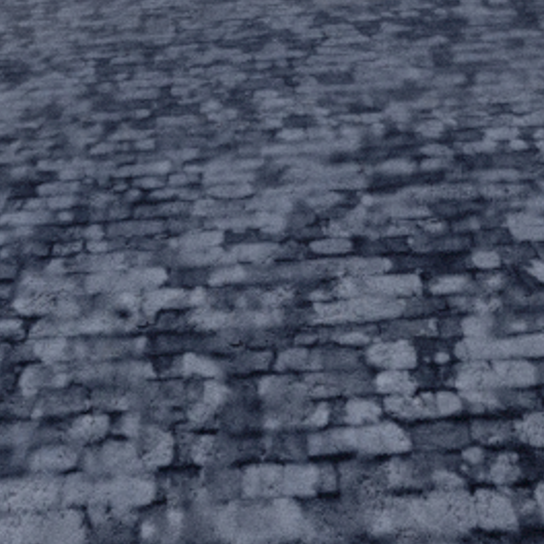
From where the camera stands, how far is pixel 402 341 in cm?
413

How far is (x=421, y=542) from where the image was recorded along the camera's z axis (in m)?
3.36

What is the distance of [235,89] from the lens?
582 centimetres

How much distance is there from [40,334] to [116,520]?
1.34 metres

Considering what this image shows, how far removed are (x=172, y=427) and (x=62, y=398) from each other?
0.70 metres

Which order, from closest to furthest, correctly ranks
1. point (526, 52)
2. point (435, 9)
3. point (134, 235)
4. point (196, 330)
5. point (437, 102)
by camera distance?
point (196, 330), point (134, 235), point (437, 102), point (526, 52), point (435, 9)

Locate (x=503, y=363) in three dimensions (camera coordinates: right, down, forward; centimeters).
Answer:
(135, 55, 404)

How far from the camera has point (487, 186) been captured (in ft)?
16.4

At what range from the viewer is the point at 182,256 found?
4.55m

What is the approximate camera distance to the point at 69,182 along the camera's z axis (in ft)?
16.5

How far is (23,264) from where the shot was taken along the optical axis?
4484 mm

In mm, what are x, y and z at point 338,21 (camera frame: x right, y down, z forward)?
(619, -2440, 6574)

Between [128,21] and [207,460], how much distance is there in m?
4.91

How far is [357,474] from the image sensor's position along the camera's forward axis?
11.7ft

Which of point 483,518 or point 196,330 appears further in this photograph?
point 196,330

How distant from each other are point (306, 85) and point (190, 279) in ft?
7.68

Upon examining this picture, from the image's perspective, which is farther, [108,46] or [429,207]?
[108,46]

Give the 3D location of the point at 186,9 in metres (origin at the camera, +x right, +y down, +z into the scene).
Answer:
(-0.92, -2.73, 6.86)

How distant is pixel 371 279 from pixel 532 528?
1.73 metres

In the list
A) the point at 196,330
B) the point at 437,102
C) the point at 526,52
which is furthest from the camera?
the point at 526,52

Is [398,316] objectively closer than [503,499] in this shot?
No

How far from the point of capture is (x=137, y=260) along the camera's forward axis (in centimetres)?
452

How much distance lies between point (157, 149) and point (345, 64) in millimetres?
1948
